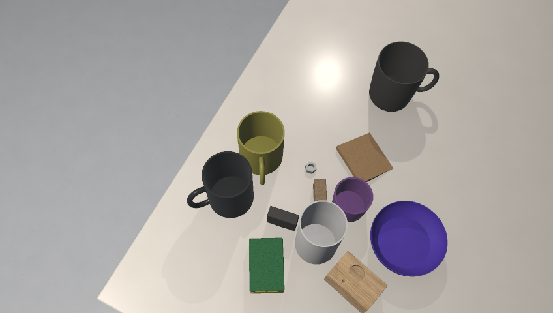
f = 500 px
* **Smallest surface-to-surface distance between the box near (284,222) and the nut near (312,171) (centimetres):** 9.8
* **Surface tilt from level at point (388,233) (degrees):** 0
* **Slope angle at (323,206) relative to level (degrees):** 90
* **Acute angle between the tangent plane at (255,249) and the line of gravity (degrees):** 90
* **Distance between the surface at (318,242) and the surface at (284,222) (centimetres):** 7.7
